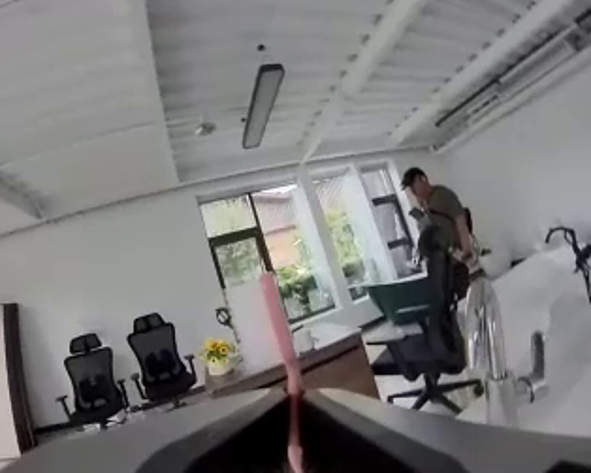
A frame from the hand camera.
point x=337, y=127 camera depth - 3656 mm.
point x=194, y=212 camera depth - 3434 mm.
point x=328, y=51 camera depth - 2198 mm.
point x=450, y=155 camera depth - 4783 mm.
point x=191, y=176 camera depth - 3288 mm.
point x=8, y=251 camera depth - 2456 mm.
